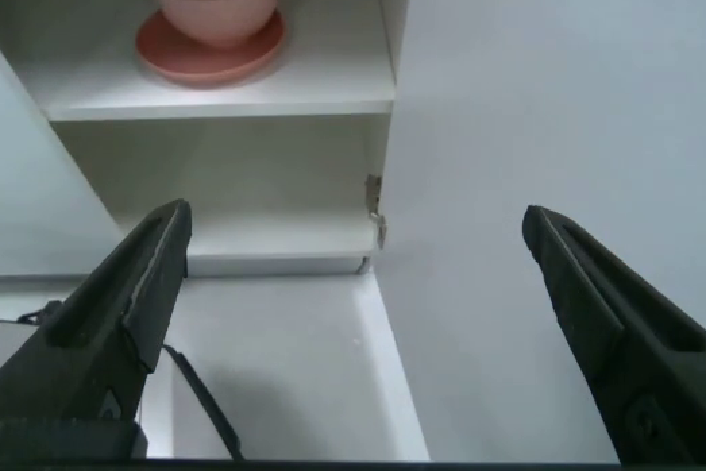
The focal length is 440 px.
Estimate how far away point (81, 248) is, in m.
0.66
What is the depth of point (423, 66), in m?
0.40
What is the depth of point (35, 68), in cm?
50.2
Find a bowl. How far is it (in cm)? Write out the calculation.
Location: (213, 7)
Opposite edges: (165, 16), (270, 16)
Size in pixels = 270 - 165 = 105 px
Actual size ≈ 11.6 cm
Depth = focal length · actual size / size in pixels = 440 · 11.6 / 105 = 48.6 cm
